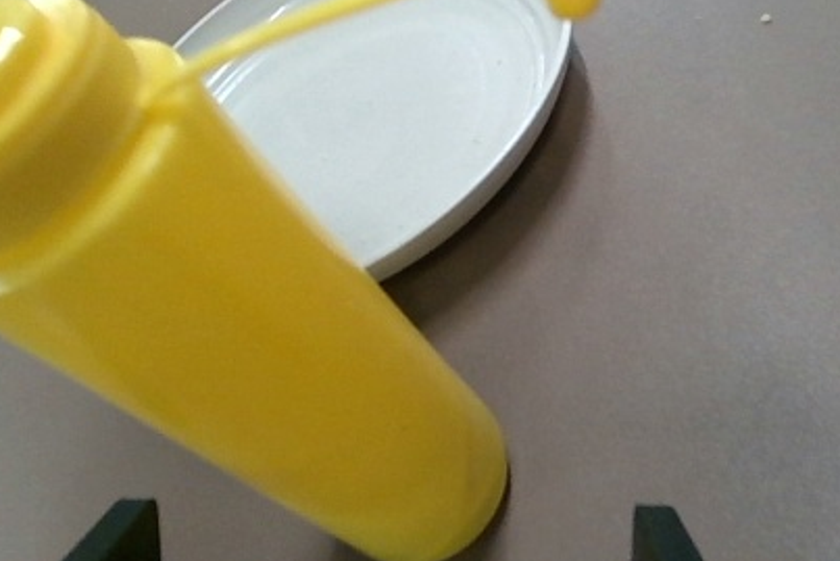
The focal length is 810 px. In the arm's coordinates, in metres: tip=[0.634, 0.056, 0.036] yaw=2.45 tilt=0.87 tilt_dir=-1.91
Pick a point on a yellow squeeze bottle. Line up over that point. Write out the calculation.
Yellow squeeze bottle: at (69, 184)
Going straight down, the gripper lands at: (404, 522)
Offset right in the picture ~ 0.002 m
Offset up in the picture ~ 0.008 m
Picture right, in the arm's axes = (cos(yaw), sin(yaw)) = (cos(2.45), sin(2.45)) = (-0.770, 0.638)
Picture up, in the arm's axes = (-sin(yaw), cos(yaw)) = (-0.638, -0.770)
Move = offset right * picture right + offset up * picture up = 0.002 * (-0.770, 0.638) + 0.008 * (-0.638, -0.770) = (-0.007, -0.005) m
Goal = tip + move = (0.634, 0.056) + (-0.007, -0.005) = (0.627, 0.051) m
Length of the move = sqrt((-0.007)**2 + (-0.005)**2) = 0.009 m
Lined up before the move (within 0.02 m)? 0.009 < 0.02, so yes
